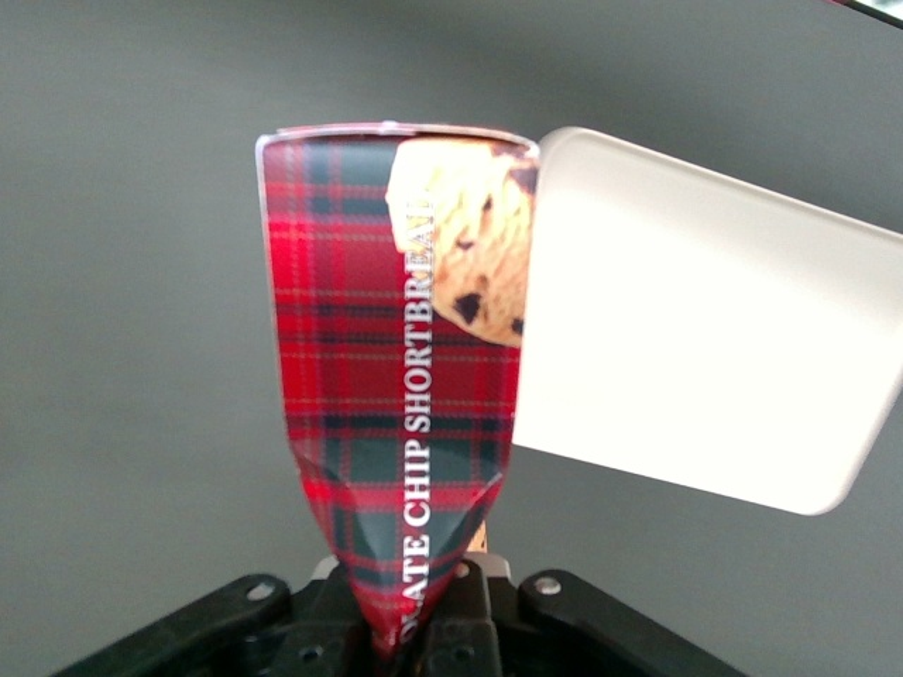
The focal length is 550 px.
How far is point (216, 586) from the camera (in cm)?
48.7
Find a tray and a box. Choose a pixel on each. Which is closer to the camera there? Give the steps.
Tray: pixel (706, 325), depth: about 47.3 cm
Box: pixel (388, 381), depth: about 9.0 cm
Compare the depths: 9.0 < 47.3
Closer: box
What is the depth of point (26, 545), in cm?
48.0
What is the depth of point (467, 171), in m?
0.082
